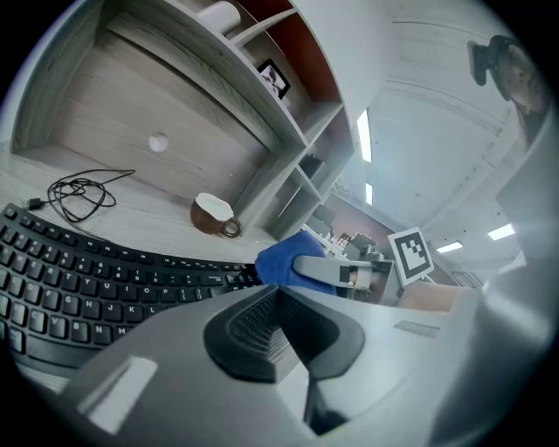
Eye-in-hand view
Is it the spot at pixel (394,285) or the cloth at (284,259) that's farther from the camera?
A. the spot at pixel (394,285) B. the cloth at (284,259)
Answer:
B. the cloth at (284,259)
How far into the scene is the spot at pixel (324,216), counting from the camera?
A. 1996 mm B. 2817 mm
Answer:
B. 2817 mm
How far is the spot at pixel (205,219) from me, looking through this camera?
A. 156 mm B. 92 mm C. 264 mm
Answer:
C. 264 mm
How far away does the spot at pixel (356,193) sit from the point where this was shot?
A. 18069 mm B. 2343 mm C. 4629 mm D. 9145 mm
Answer:
C. 4629 mm
Tell me how far into the scene the spot at pixel (291,333) sits, measured from the camera.
A. 47 mm B. 85 mm C. 156 mm
Answer:
B. 85 mm
